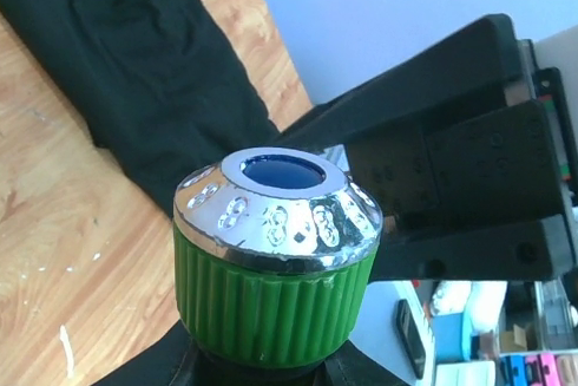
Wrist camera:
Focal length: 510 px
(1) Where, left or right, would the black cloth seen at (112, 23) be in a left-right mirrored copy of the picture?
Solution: right
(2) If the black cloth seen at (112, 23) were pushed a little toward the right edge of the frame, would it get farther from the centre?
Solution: no
